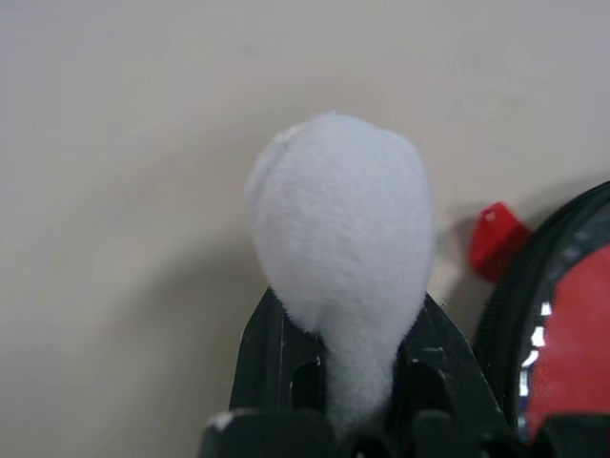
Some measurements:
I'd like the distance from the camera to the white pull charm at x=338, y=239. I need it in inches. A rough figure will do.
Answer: 2in
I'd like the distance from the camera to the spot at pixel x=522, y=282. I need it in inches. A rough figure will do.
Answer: 4in
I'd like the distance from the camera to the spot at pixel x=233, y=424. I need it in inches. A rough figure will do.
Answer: 2in
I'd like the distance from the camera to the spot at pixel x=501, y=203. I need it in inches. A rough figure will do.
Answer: 5in
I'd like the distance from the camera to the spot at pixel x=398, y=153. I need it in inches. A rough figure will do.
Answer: 3in
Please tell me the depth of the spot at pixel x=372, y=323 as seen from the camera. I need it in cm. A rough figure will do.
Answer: 6cm
